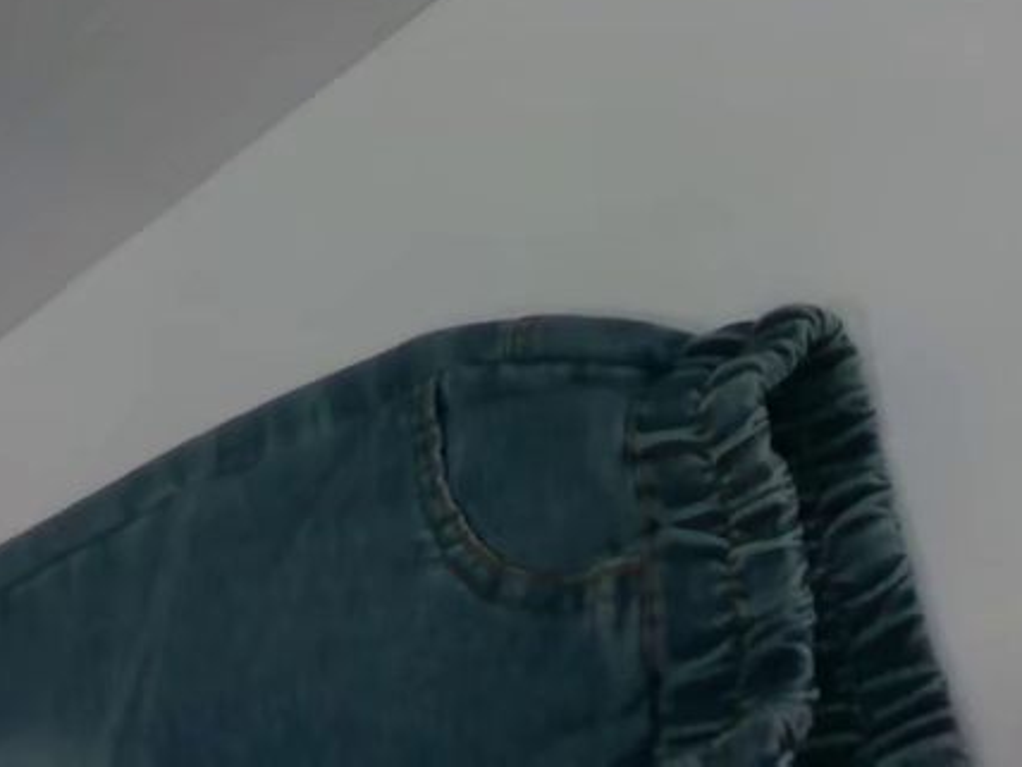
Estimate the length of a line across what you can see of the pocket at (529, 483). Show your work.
Actual size ≈ 6.6 cm
Endpoints: (524, 367), (536, 606)
Apparent size = √((536 - 524)² + (606 - 367)²) = 239 px
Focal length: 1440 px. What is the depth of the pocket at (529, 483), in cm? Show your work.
Distance = focal length × actual size / apparent size = 1440 × 6.6 / 239 = 39.8 cm
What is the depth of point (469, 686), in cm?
38.0
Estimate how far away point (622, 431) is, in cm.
36.9
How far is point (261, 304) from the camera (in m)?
0.521
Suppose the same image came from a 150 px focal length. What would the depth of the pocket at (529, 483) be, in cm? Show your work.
Distance = focal length × actual size / apparent size = 150 × 6.6 / 239 = 4.1 cm
